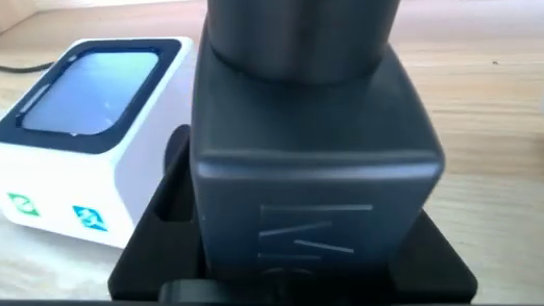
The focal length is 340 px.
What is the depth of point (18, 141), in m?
0.16
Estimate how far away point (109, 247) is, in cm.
17.8
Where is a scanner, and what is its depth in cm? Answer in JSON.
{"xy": [87, 137], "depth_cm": 15.5}
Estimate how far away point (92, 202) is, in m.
0.15
